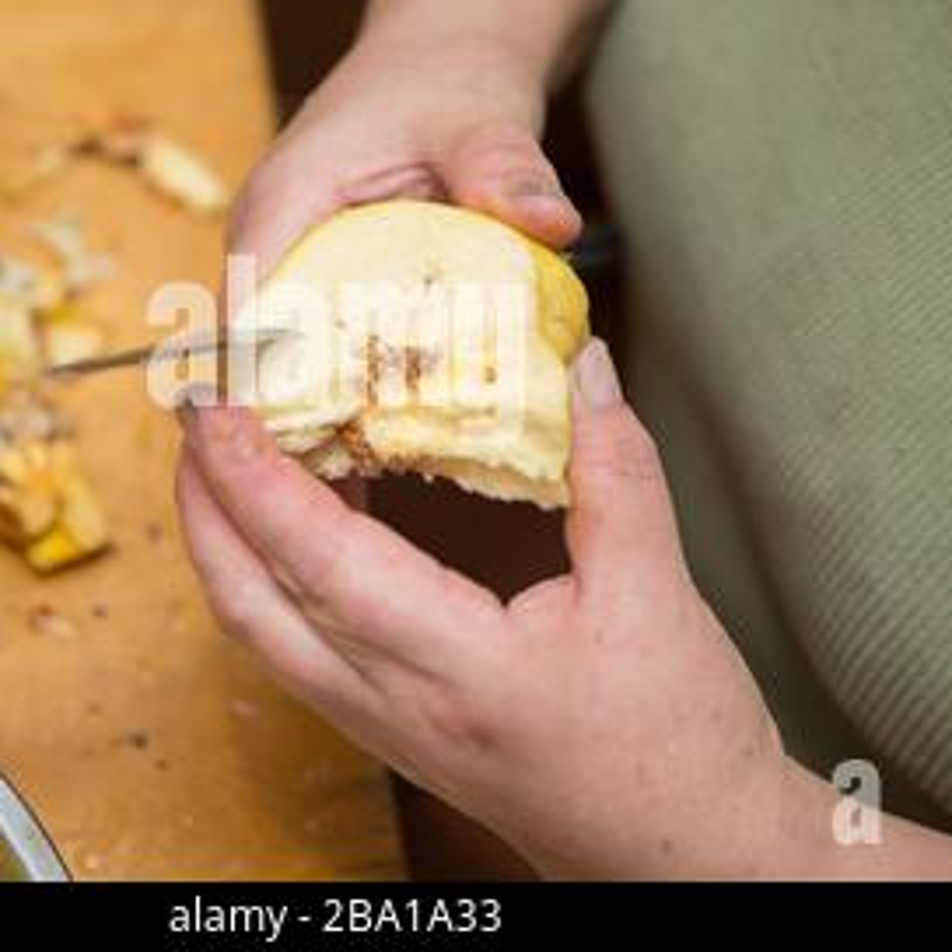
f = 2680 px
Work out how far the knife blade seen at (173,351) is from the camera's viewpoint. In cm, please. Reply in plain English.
The knife blade seen at (173,351) lies at roughly 64.7 cm from the camera.
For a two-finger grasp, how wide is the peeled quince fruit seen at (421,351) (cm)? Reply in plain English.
From the image, the width of the peeled quince fruit seen at (421,351) is estimated at 7.7 cm.
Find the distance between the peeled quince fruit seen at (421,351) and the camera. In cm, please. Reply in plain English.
The camera sees the peeled quince fruit seen at (421,351) at a depth of 61.5 cm.
